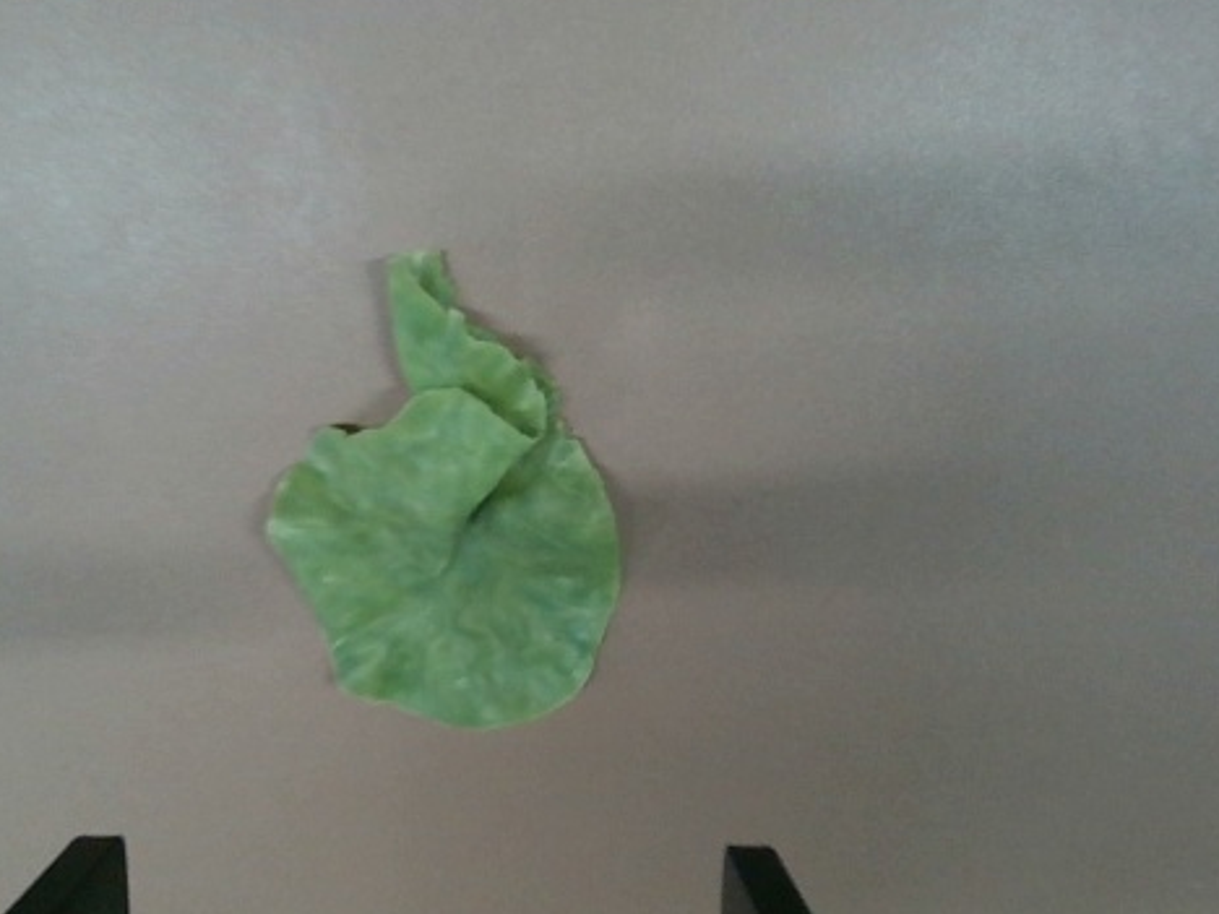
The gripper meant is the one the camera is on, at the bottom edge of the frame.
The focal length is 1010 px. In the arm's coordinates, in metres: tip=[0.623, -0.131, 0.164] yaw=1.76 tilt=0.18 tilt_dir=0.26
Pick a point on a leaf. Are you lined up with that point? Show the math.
Leaf: pixel (449, 542)
Going straight down, the gripper lands at: (450, 577)
Offset right in the image ≈ -0.001 m
Offset up in the image ≈ 0.012 m
Image right, in the arm's axes = (cos(yaw), sin(yaw)) = (cos(1.76), sin(1.76)) = (-0.188, 0.982)
Image up, in the arm's axes = (-sin(yaw), cos(yaw)) = (-0.982, -0.188)
Move = offset right × image right + offset up × image up = -0.001 × (-0.188, 0.982) + 0.012 × (-0.982, -0.188) = (-0.012, -0.003) m
Goal = tip + move = (0.623, -0.131) + (-0.012, -0.003) = (0.611, -0.134) m
Distance to move = √((-0.012)² + (-0.003)²) = 0.012 m
Lined up (within 0.02 m)? 0.012 < 0.02, so yes
